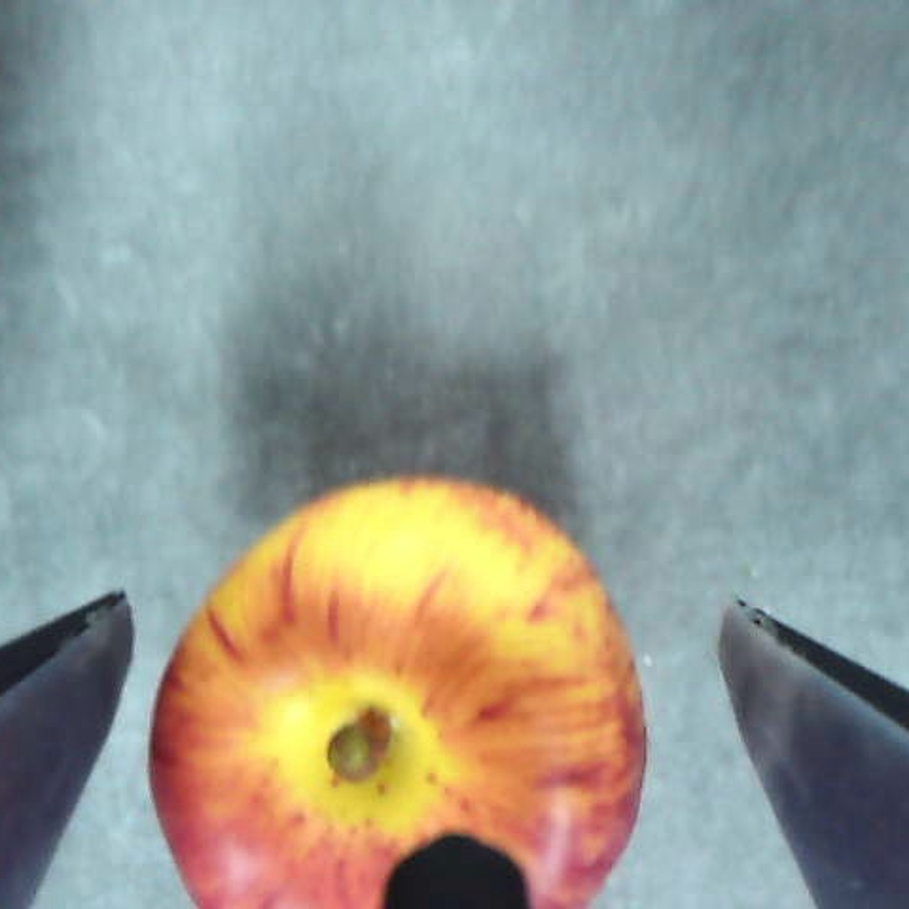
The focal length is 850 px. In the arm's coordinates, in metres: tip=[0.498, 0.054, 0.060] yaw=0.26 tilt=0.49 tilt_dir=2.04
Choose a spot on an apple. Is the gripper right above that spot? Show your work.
Apple: pixel (406, 673)
Going straight down, the gripper lands at: (444, 616)
Offset right in the picture ≈ -0.002 m
Offset up in the picture ≈ -0.005 m
Picture right, in the arm's axes = (cos(yaw), sin(yaw)) = (cos(0.26), sin(0.26)) = (0.966, 0.257)
Picture up, in the arm's axes = (-sin(yaw), cos(yaw)) = (-0.257, 0.966)
Move = offset right × picture right + offset up × picture up = -0.002 × (0.966, 0.257) + (-0.005) × (-0.257, 0.966) = (-0.001, -0.005) m
New position = tip + move = (0.498, 0.054) + (-0.001, -0.005) = (0.497, 0.049) m
Length of the move = √((-0.001)² + (-0.005)²) = 0.005 m
Lined up (within 0.02 m)? 0.005 < 0.02, so yes
